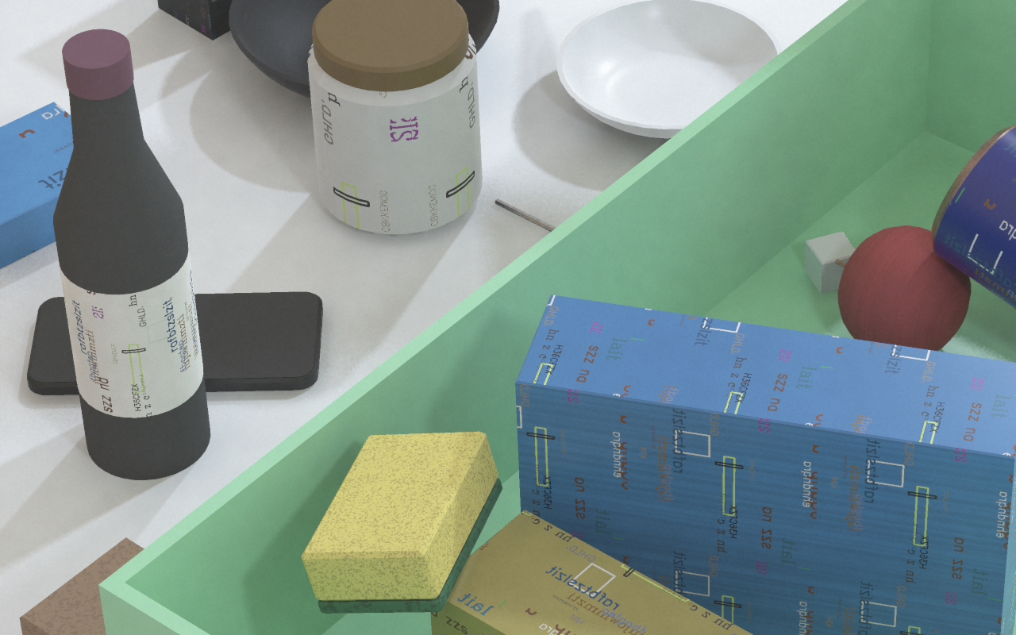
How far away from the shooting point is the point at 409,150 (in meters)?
1.740

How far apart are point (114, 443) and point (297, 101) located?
308 mm

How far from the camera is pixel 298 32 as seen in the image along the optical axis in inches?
75.27

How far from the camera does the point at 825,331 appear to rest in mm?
1708

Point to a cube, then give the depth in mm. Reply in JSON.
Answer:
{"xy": [825, 259], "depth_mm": 1718}

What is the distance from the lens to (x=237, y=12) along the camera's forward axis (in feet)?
6.172

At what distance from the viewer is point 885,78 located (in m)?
1.771

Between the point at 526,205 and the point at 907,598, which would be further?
the point at 526,205

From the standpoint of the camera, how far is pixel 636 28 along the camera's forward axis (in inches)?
74.45

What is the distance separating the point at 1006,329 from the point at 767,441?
30.7cm

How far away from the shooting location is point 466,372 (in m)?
1.564

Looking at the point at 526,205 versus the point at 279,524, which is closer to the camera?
the point at 279,524

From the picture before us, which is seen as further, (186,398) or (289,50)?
(289,50)

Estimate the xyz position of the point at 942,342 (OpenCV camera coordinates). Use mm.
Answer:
(210, 12, 1665)

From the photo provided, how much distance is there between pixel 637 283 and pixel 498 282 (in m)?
0.115

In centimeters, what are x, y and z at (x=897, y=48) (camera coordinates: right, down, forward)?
(20.0, -13.8, 176.8)

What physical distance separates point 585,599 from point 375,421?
14.4 centimetres

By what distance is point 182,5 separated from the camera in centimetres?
192.5

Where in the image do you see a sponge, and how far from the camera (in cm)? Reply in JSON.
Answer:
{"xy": [402, 523], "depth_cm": 143.2}
